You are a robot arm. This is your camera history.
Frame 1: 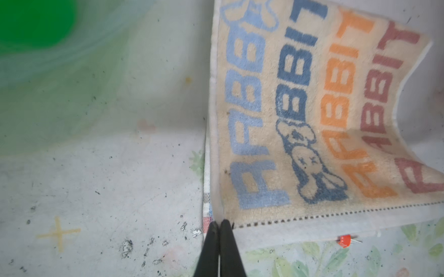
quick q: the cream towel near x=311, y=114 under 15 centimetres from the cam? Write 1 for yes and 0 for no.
0
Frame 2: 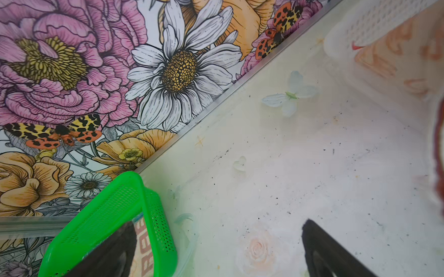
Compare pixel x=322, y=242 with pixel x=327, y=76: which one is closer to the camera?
Pixel x=322, y=242.
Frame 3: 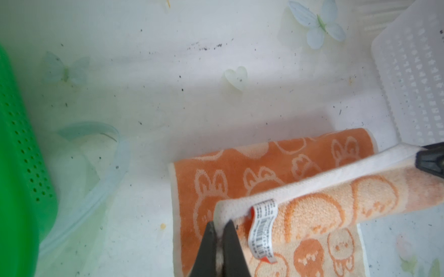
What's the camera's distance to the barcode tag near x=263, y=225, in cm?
Around 10.4 centimetres.
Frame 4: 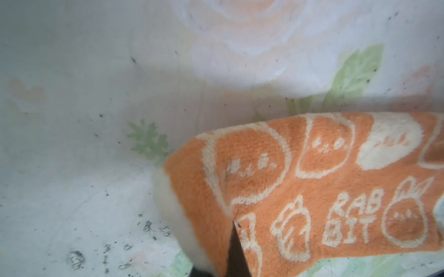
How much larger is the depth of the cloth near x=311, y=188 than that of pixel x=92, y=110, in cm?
Around 2.1 centimetres.
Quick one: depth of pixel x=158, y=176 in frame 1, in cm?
Around 17.0 centimetres.
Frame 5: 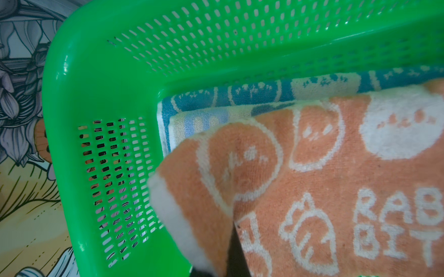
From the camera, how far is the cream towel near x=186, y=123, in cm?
Around 15.8 centimetres.
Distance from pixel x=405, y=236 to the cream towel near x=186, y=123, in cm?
Around 17.7 centimetres.
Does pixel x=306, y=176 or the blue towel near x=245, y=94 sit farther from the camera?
The blue towel near x=245, y=94.
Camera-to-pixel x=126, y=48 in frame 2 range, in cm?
Around 32.2 centimetres.
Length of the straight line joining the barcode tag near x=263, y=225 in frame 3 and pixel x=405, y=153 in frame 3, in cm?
Around 15.5 centimetres.
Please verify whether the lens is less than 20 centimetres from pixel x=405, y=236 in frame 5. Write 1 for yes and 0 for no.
1
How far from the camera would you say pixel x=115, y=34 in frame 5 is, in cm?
Around 11.9 centimetres.
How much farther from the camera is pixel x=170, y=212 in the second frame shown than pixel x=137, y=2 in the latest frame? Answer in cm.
33.1 centimetres.
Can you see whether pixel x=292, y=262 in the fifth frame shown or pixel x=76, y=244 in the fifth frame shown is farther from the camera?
Pixel x=76, y=244 in the fifth frame shown.
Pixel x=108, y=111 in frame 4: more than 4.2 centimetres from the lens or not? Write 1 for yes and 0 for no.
1
